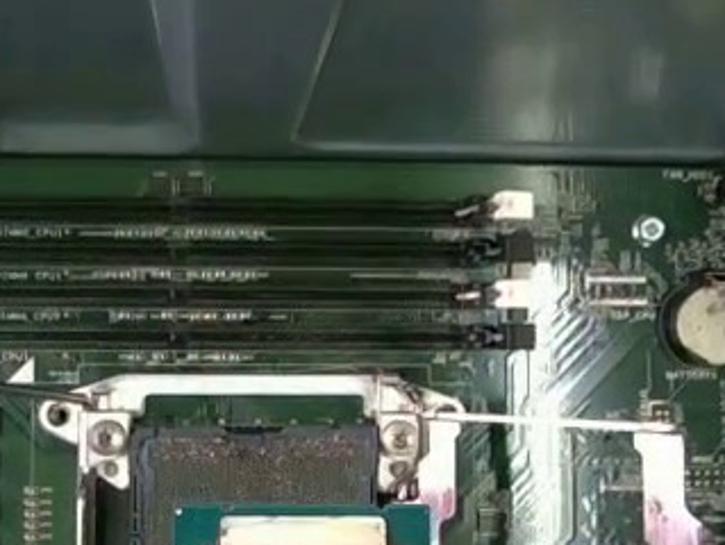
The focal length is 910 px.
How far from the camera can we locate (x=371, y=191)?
223 millimetres

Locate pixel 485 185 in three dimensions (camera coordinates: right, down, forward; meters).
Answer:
(0.030, -0.022, 0.229)

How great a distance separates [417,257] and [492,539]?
0.234 feet

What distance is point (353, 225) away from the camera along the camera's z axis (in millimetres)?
222

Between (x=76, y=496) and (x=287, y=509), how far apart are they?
7.5cm

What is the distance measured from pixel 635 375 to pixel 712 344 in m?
0.02

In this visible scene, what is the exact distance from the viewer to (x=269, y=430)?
215mm

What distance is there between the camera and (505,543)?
0.736 ft

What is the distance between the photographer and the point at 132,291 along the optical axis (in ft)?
0.70

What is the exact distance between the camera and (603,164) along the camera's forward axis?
0.777ft

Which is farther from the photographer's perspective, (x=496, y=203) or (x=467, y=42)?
(x=496, y=203)

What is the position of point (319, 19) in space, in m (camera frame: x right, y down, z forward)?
(-0.007, -0.038, 0.138)

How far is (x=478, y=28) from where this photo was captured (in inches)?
5.65

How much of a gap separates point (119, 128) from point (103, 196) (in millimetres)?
25

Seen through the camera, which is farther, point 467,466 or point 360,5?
point 467,466

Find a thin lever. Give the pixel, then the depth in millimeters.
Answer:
(560, 418), 229 millimeters

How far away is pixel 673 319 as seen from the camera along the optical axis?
232 millimetres

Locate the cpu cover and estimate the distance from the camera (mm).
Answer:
(682, 532), 178 mm

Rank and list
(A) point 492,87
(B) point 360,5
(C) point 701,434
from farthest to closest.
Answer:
1. (C) point 701,434
2. (A) point 492,87
3. (B) point 360,5
